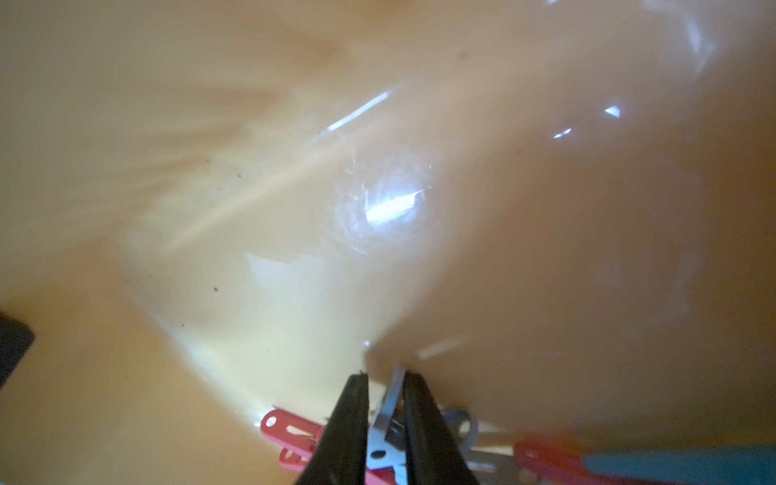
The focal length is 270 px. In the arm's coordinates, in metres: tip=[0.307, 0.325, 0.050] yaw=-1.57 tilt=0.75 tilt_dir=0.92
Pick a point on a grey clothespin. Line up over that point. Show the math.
Grey clothespin: at (388, 415)
Spot straight below the gripper: (386, 392)
Error right in the picture ~ 0.002 m
Error up in the picture ~ -0.005 m
Picture right, in the arm's axes = (cos(yaw), sin(yaw)) = (cos(-1.57), sin(-1.57)) = (0.001, -1.000)
Picture up, in the arm's axes = (-sin(yaw), cos(yaw)) = (1.000, 0.001)
Move = error right * picture right + error up * picture up = 0.002 * (0.001, -1.000) + (-0.005) * (1.000, 0.001) = (-0.005, -0.002) m
New position = tip + move = (0.307, 0.325) + (-0.005, -0.002) = (0.302, 0.323) m
Length of the move = sqrt((-0.005)**2 + (-0.002)**2) = 0.005 m
Already lined up (within 0.02 m)? 0.005 < 0.02, so yes
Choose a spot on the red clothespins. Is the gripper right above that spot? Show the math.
Red clothespins: at (290, 423)
Spot straight below the gripper: (386, 392)
Error right in the picture ~ -0.057 m
Error up in the picture ~ -0.034 m
Picture right, in the arm's axes = (cos(yaw), sin(yaw)) = (cos(-1.57), sin(-1.57)) = (0.001, -1.000)
Picture up, in the arm's axes = (-sin(yaw), cos(yaw)) = (1.000, 0.001)
Move = error right * picture right + error up * picture up = -0.057 * (0.001, -1.000) + (-0.034) * (1.000, 0.001) = (-0.034, 0.057) m
New position = tip + move = (0.307, 0.325) + (-0.034, 0.057) = (0.273, 0.382) m
Length of the move = sqrt((-0.034)**2 + 0.057**2) = 0.066 m
Lined up (within 0.02 m)? 0.066 >= 0.02, so no
